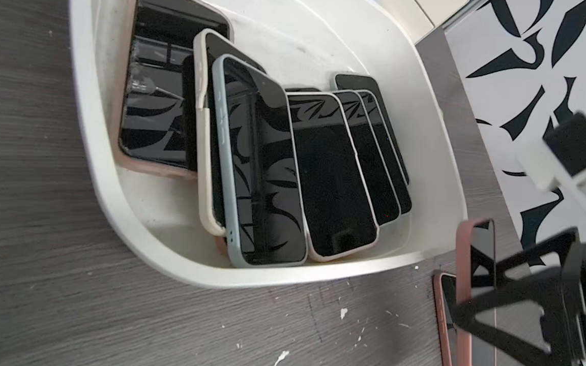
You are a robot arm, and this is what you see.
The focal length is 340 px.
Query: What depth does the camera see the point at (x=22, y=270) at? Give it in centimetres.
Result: The camera is 19.7 centimetres from the point at (x=22, y=270).
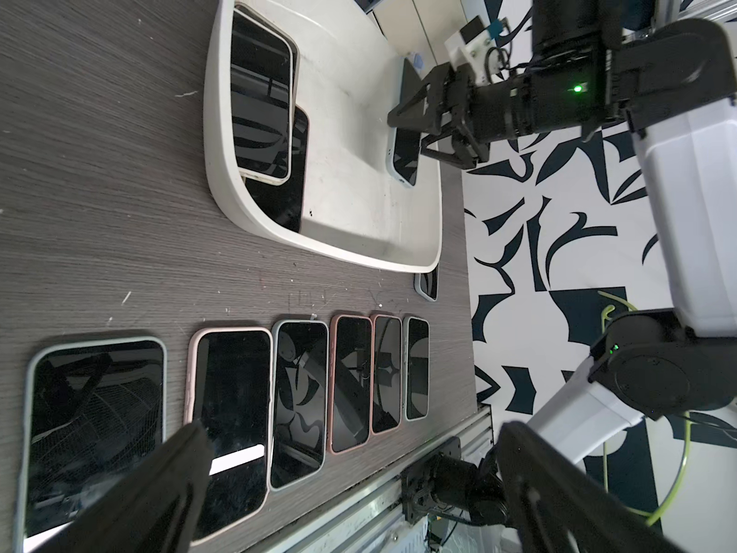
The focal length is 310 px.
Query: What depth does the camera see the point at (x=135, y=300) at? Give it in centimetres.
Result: The camera is 21.8 centimetres from the point at (x=135, y=300).
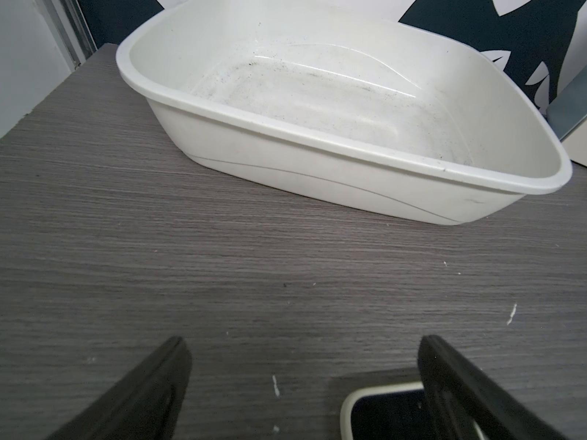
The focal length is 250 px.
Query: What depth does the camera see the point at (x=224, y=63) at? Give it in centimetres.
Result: The camera is 30.2 centimetres from the point at (x=224, y=63).
